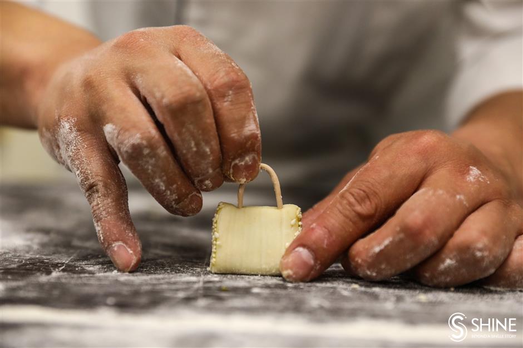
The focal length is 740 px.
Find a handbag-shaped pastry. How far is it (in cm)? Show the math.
Pixel: (252, 234)
Edges: (211, 271), (294, 204)
Span in pixels = √((294 − 211)² + (271 − 204)²) = 107 px
Actual span ≈ 4.2 cm
Depth = focal length × actual span / span in pixels = 740 × 4.2 / 107 = 29.0 cm
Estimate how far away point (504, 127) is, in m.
0.369
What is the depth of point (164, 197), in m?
0.294
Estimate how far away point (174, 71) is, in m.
0.281
